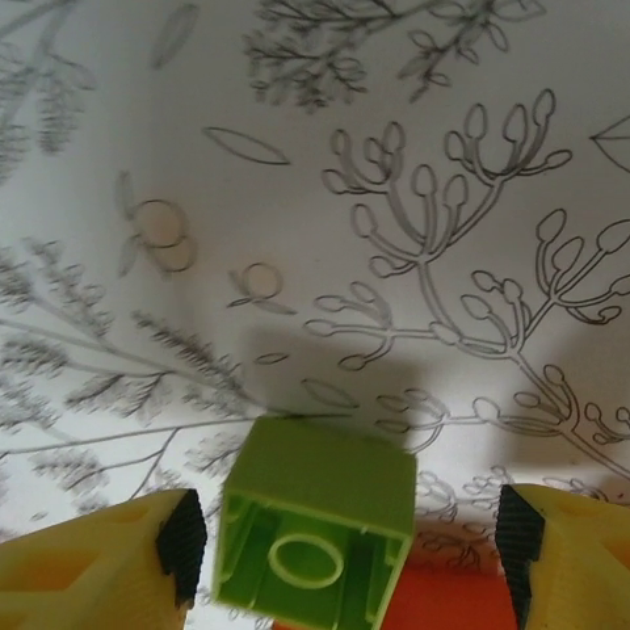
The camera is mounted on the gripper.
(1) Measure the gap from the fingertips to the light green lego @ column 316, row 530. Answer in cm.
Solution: 0.8 centimetres
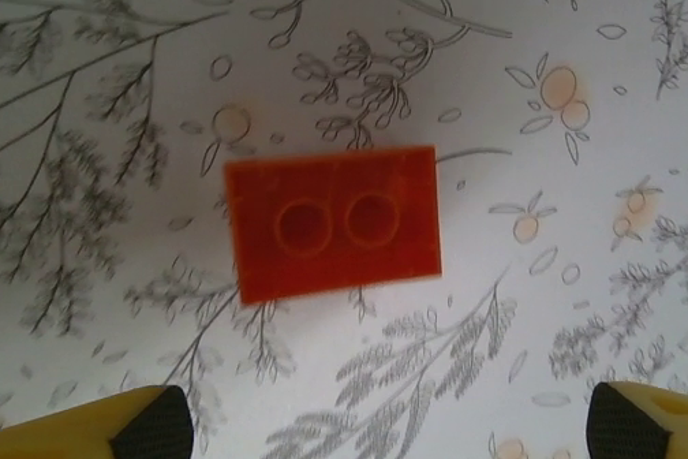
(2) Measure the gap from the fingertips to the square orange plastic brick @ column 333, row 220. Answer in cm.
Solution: 4.4 centimetres
